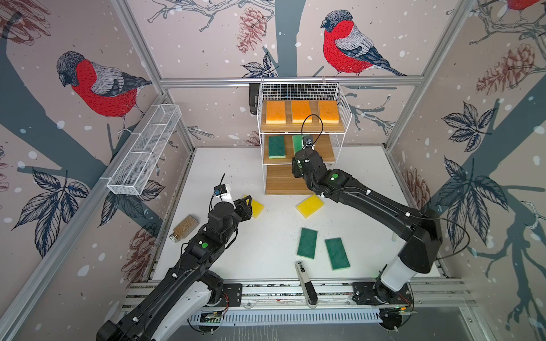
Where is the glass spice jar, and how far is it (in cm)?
(187, 225), 87.8 cm
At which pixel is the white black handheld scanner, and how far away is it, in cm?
(311, 297), 69.2 cm
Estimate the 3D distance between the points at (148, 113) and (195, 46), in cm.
34.2
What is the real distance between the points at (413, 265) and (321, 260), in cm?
41.1
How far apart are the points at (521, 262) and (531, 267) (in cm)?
2.6
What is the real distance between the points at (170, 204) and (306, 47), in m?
0.982
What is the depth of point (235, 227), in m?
0.649
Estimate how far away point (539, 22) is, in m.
0.522
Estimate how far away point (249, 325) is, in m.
0.690
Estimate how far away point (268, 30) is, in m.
0.821
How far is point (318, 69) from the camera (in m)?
0.947
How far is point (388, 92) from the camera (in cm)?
102.0
